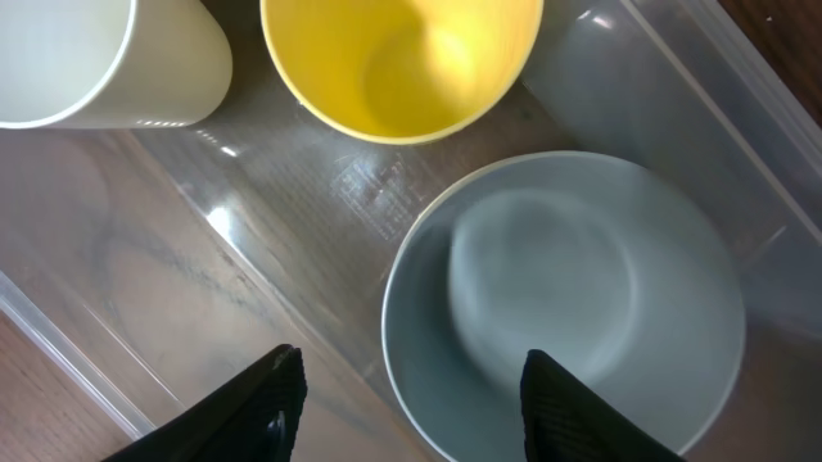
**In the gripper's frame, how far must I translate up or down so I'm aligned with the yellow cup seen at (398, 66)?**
60 mm up

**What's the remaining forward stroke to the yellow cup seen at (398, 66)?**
137 mm

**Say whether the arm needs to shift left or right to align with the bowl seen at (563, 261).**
right

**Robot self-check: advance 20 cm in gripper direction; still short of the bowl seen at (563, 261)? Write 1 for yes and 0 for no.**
0

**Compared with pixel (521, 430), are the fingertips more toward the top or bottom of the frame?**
top

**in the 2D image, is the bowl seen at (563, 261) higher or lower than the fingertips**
higher

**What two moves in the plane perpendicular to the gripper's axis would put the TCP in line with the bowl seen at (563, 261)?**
76 mm right, then 29 mm down

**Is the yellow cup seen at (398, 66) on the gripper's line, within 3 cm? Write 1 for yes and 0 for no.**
0

